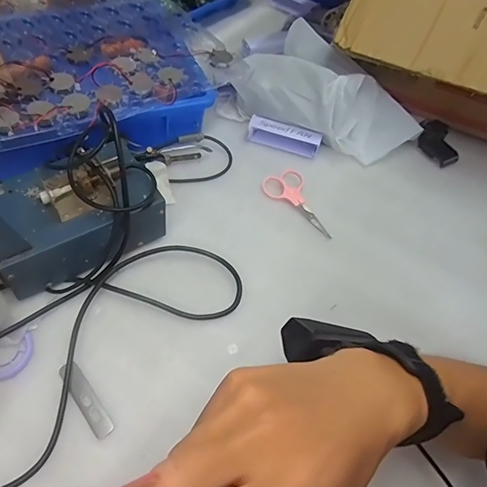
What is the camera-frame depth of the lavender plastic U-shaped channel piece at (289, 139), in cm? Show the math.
Edges: (248, 126), (318, 147)
Real size across the view ≈ 10.4 cm
Size in the image = √((318 − 248)² + (147 − 126)²) = 73 px
Focal length ≈ 420 px
Depth = focal length × real size ÷ size in the image = 420 × 10.4 ÷ 73 = 59.8 cm
